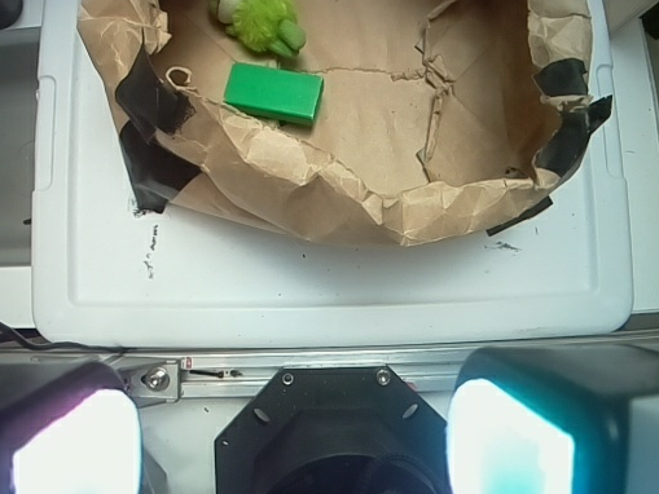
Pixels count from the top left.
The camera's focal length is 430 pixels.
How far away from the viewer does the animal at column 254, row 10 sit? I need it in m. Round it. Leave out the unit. 0.27
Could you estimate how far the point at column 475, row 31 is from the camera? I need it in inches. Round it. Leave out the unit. 12
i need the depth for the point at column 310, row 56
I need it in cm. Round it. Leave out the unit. 30
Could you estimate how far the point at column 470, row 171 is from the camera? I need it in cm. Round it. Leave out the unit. 30
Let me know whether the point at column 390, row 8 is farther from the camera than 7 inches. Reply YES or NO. YES
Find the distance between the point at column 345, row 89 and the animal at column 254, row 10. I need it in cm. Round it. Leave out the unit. 8
